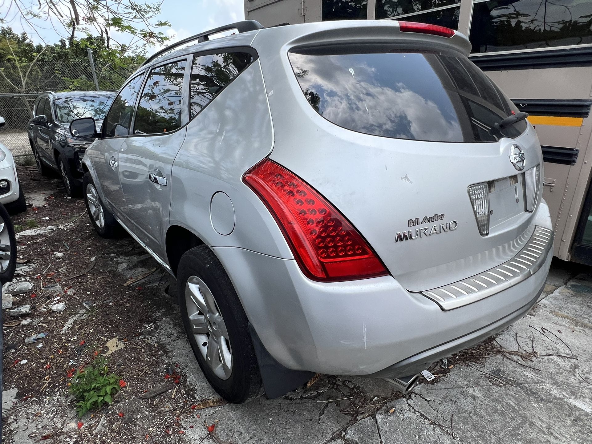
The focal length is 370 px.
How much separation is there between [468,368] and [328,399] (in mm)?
925

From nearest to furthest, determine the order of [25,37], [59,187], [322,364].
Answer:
[322,364] → [59,187] → [25,37]

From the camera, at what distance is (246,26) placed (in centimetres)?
201

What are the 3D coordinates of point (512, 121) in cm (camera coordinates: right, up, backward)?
(110, 51, -189)

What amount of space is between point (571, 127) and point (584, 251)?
3.39ft

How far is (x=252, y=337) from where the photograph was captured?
1667mm

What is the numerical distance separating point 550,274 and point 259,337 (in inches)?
128

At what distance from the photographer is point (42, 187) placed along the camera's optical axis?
7309 millimetres

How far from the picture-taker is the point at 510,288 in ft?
5.38

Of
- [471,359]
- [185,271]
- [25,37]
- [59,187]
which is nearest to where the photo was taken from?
[185,271]

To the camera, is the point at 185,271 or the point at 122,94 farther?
the point at 122,94

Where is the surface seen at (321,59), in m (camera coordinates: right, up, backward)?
(0.11, 0.69, -1.58)

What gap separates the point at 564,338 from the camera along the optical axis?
8.50 ft

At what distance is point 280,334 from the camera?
146 cm

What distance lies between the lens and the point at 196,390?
7.06ft

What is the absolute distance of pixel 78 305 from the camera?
310cm

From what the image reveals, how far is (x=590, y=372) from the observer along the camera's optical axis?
7.47ft

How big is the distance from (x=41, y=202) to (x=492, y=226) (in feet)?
22.8

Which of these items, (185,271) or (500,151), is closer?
(500,151)

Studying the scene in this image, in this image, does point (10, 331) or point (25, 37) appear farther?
point (25, 37)

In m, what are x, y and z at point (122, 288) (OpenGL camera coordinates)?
(-1.57, -0.60, -3.37)

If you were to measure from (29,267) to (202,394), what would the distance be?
2838 millimetres

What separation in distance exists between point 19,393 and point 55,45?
19.2 meters
